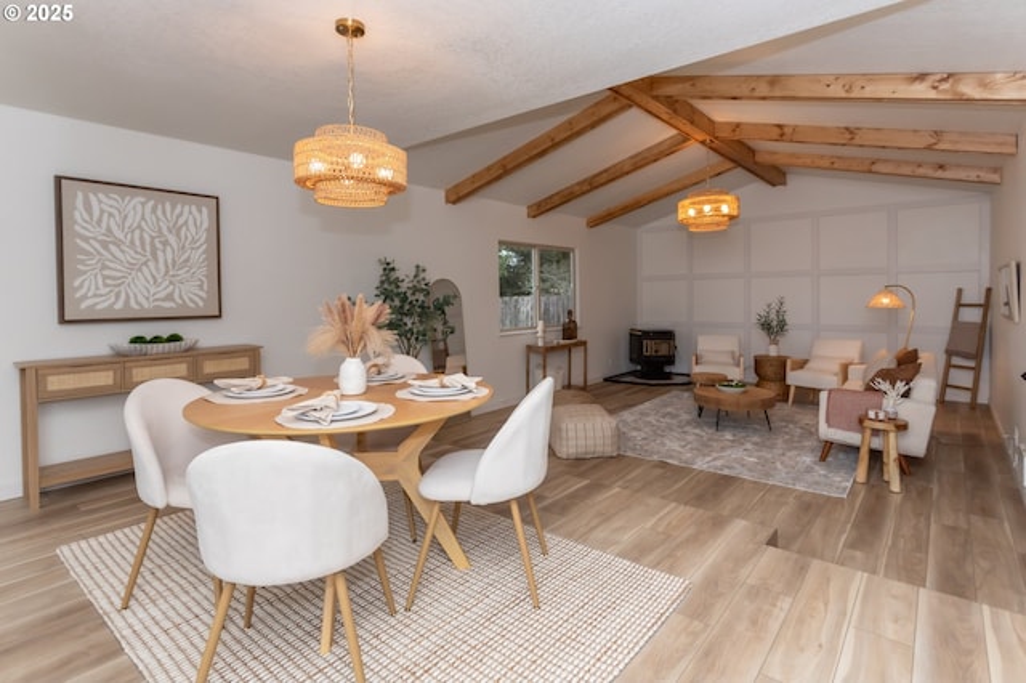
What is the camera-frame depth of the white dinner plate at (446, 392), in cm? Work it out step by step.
Edge pixels: (408, 392), (475, 392)
Physical span across the view ≈ 31.3 cm
Apparent span = 475 - 408 = 67 px
Focal length ≈ 510 px
Distance from the camera = focal length × physical span / apparent span = 510 × 31.3 / 67 = 238.3 cm
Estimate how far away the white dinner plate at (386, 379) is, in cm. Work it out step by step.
Edge pixels: (367, 380), (406, 376)
Physical span across the view ≈ 22.0 cm
Apparent span = √((406 - 367)² + (380 - 376)²) = 39 px
Distance from the camera = focal length × physical span / apparent span = 510 × 22.0 / 39 = 287.7 cm
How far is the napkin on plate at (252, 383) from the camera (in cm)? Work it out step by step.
Edge pixels: (215, 386), (293, 380)
Physical span across the view ≈ 38.6 cm
Apparent span = √((293 - 215)² + (386 - 380)²) = 78 px
Distance from the camera = focal length × physical span / apparent span = 510 × 38.6 / 78 = 252.4 cm
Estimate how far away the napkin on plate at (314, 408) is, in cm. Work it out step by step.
Edge pixels: (281, 415), (339, 392)
Physical span across the view ≈ 24.1 cm
Apparent span = √((339 - 281)² + (415 - 392)²) = 62 px
Distance from the camera = focal length × physical span / apparent span = 510 × 24.1 / 62 = 198.2 cm
